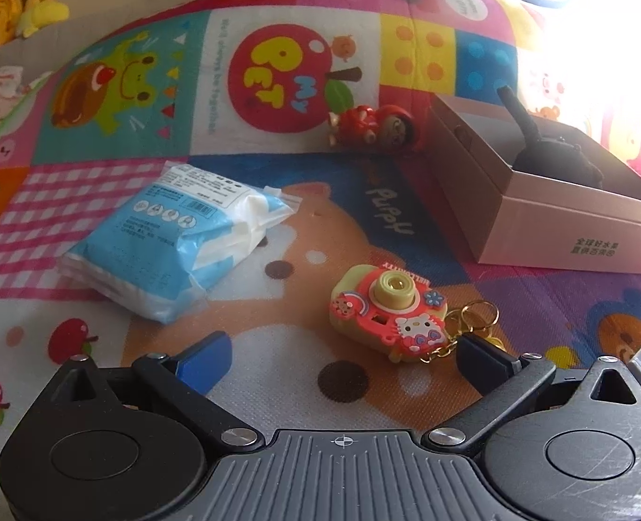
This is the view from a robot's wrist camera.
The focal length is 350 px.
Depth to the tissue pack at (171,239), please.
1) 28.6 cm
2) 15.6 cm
2) 15.6 cm

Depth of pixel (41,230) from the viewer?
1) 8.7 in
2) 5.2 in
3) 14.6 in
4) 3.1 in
1) 8.7 in

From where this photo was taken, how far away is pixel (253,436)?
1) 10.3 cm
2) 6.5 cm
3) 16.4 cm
2) 6.5 cm

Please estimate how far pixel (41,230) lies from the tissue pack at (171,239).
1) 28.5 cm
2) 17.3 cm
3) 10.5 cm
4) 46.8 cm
2) 17.3 cm

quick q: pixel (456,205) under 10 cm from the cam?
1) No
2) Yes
1) No

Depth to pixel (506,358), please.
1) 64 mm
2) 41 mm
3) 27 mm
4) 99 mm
4) 99 mm

